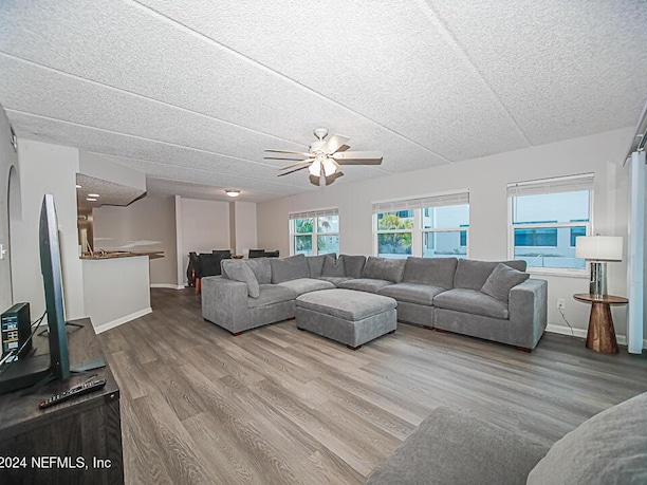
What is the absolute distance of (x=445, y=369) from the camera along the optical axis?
8.92ft

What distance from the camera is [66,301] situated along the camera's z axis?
3.51m

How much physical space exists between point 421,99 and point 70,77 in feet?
8.65

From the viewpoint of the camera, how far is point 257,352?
319cm

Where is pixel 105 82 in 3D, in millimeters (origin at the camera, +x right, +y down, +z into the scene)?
(-1581, -1154, 2022)

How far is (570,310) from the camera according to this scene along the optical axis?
358 centimetres

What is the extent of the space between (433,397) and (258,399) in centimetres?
140

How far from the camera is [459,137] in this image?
336 cm

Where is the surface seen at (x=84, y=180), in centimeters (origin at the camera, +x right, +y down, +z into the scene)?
(-335, -87, 391)

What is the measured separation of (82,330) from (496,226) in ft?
15.9

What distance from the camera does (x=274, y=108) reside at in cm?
247

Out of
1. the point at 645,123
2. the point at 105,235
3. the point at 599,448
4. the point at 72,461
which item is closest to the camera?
the point at 599,448

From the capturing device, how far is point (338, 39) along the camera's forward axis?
1.63 m

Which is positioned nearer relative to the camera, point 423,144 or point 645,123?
point 645,123

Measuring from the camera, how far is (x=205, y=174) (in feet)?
16.2

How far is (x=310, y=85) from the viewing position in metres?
2.11

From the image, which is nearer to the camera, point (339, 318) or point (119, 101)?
point (119, 101)

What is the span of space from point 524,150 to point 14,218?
632 cm

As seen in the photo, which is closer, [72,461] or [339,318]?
[72,461]

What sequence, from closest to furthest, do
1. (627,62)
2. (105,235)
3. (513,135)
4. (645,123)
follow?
(627,62) < (645,123) < (513,135) < (105,235)

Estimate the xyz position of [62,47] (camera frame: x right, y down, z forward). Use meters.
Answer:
(-1.51, -1.13, 1.62)

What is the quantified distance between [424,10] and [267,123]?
171 cm

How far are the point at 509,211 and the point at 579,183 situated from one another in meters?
0.80
